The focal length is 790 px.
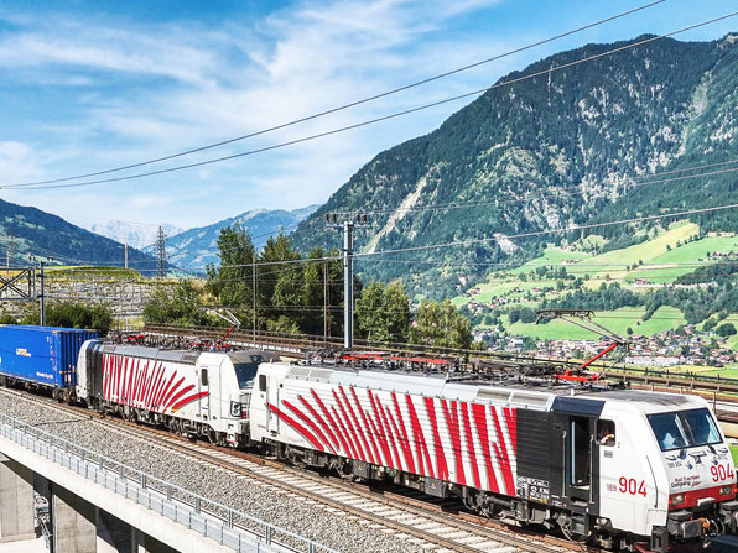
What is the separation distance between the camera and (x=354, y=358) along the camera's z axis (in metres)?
24.6

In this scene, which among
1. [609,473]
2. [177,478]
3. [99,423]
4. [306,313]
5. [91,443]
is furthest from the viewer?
[306,313]

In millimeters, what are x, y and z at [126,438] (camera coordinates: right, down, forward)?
(-8880, 5964, 27709)

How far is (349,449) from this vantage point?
21102 millimetres

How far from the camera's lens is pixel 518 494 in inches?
660

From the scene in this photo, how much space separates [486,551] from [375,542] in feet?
7.04

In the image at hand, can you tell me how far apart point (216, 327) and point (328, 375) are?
128ft

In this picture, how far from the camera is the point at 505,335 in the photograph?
76.5 metres

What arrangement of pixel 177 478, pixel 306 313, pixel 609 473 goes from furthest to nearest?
pixel 306 313 > pixel 177 478 > pixel 609 473

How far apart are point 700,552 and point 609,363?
12988 mm

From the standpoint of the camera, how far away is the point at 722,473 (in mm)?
15390

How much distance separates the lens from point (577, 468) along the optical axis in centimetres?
1584

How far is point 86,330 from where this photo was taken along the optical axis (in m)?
37.4

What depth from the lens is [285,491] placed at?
20161 millimetres

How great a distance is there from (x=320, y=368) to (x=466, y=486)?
600 centimetres

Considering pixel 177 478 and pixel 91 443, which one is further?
pixel 91 443

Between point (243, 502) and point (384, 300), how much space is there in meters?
42.1

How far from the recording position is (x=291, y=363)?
2377 cm

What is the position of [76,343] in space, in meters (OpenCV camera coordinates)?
(-14.47, 3.32, 37.29)

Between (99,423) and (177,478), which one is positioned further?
(99,423)

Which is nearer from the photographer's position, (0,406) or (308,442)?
(308,442)

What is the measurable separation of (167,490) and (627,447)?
9906mm

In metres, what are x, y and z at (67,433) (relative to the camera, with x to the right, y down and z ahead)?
(-11.55, 6.04, 28.69)
